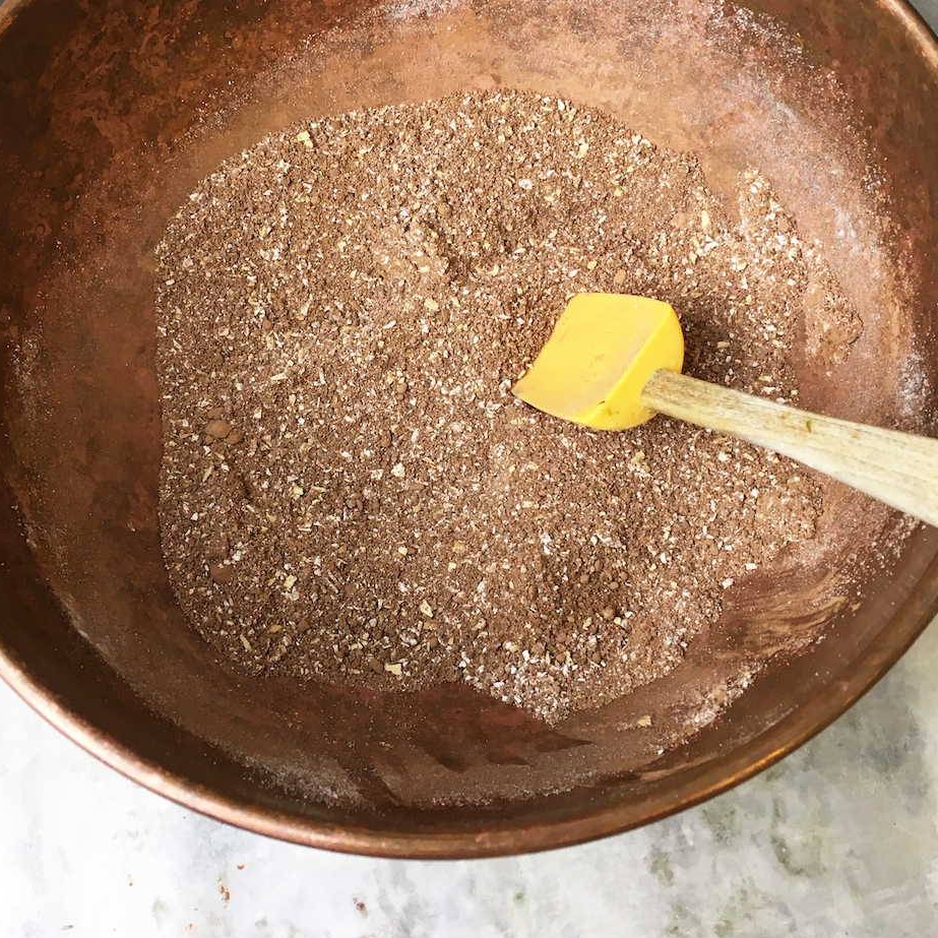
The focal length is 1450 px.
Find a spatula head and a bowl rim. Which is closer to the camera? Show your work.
Spatula head: at (603, 360), depth ≈ 45.1 cm
Bowl rim: at (533, 831), depth ≈ 38.0 cm
Compare the depths: 38.0 < 45.1
Closer to the camera: bowl rim
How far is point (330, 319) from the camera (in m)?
0.494
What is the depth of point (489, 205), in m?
0.501
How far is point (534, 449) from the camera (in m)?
0.474
